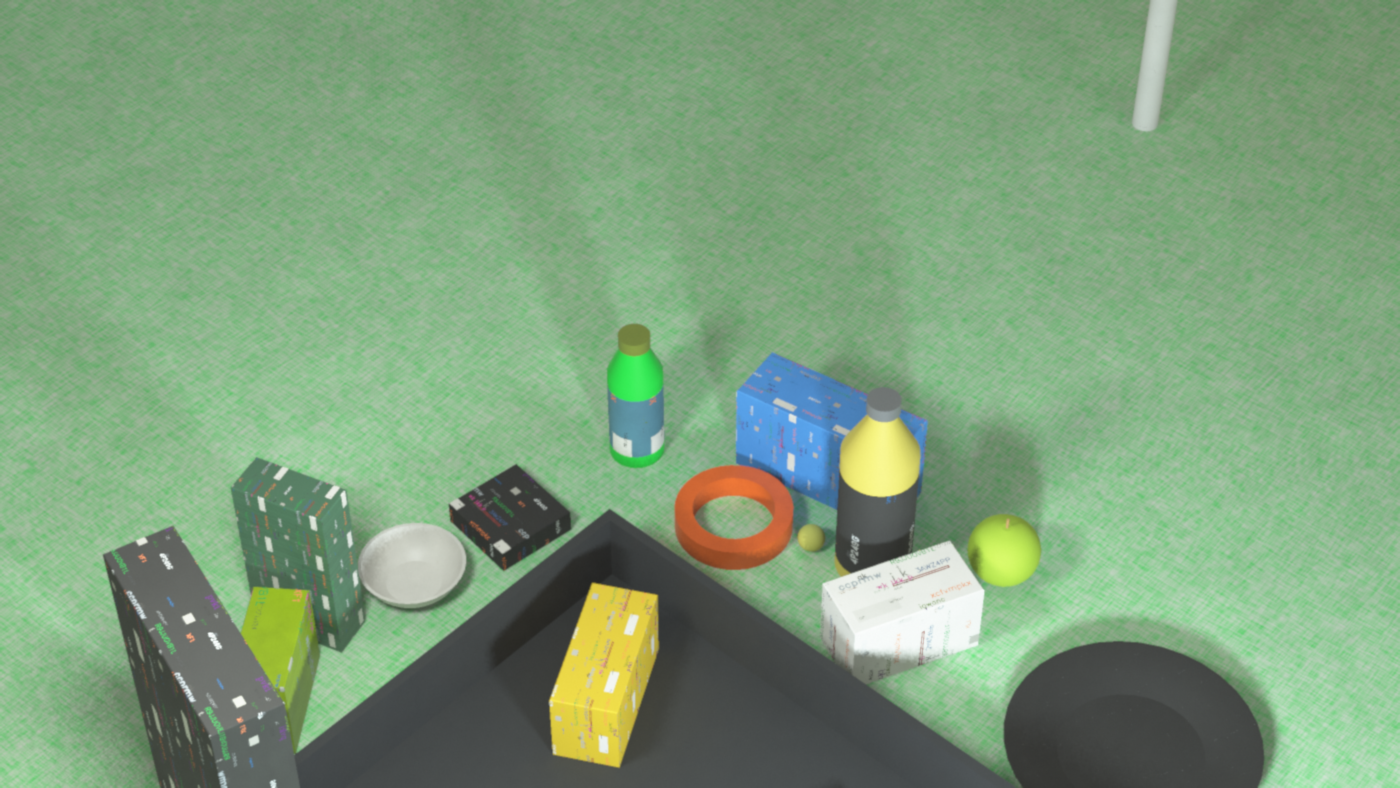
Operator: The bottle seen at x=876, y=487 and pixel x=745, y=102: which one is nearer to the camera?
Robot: bottle seen at x=876, y=487
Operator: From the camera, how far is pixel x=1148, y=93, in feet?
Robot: 9.0
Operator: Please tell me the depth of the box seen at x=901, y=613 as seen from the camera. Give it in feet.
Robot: 7.2
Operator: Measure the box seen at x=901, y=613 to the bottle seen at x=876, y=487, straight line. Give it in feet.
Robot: 0.4
